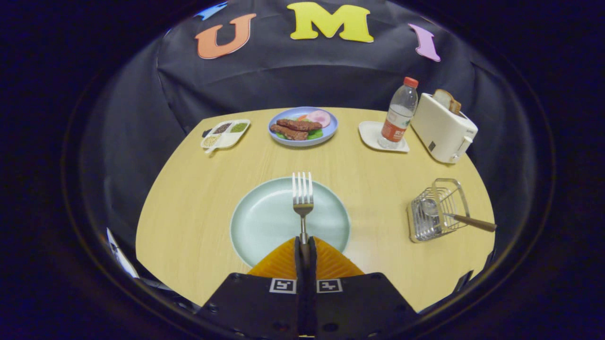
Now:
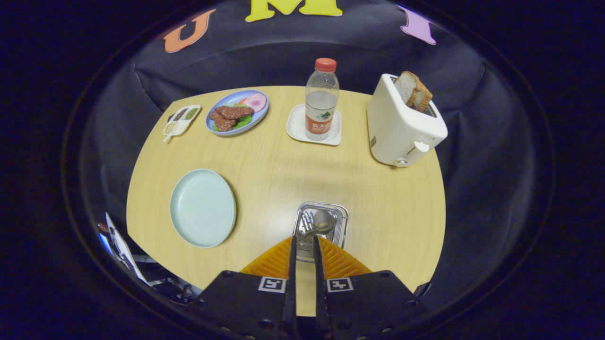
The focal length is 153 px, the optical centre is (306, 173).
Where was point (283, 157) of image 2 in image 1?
[371, 164]
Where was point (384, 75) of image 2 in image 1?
[423, 94]
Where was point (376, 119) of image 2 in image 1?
[429, 128]
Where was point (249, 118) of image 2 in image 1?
[320, 132]
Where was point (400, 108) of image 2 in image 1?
[450, 114]
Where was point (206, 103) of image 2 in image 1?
[254, 119]
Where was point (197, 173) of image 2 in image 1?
[274, 183]
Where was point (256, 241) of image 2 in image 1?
[372, 251]
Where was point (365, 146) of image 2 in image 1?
[424, 151]
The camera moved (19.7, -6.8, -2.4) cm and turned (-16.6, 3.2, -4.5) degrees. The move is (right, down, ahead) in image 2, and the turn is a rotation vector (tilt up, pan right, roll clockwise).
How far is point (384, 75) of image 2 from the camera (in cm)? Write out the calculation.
Same point in image 1: (423, 94)
Lens distortion: too large to triangulate
Depth ≈ 25.1 cm
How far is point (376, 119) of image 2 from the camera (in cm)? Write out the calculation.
Same point in image 1: (429, 128)
Lens distortion: too large to triangulate
Depth ≈ 31.1 cm
